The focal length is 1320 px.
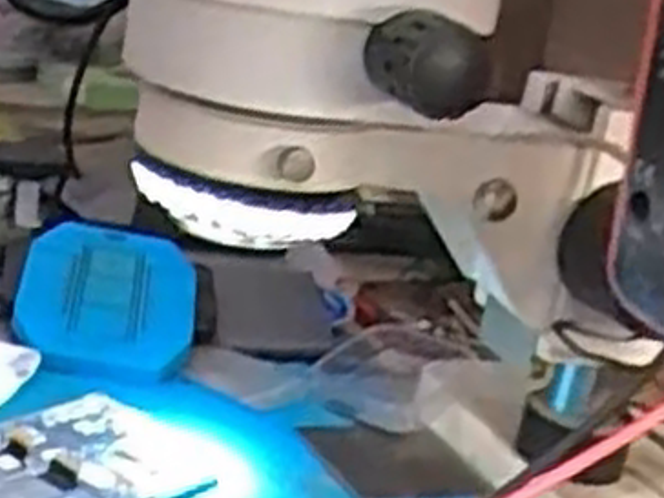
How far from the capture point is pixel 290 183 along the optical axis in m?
0.460

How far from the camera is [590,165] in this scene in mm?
505

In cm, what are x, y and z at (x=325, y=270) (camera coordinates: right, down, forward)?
(-0.5, 1.2, 75.4)

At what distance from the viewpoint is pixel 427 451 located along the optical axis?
61.3 cm

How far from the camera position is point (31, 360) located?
1.955ft

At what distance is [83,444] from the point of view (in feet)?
1.764

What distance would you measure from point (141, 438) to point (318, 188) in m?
0.151

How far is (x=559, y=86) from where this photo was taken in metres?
0.546

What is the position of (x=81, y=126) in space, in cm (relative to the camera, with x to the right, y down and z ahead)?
(-18.4, -9.0, 96.5)

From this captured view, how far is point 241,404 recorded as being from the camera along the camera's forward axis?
616 millimetres

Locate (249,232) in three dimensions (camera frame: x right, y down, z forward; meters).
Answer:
(-0.030, -0.006, 0.478)

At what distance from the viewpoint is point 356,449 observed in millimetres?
610

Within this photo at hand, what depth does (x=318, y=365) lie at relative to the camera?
25.76 inches
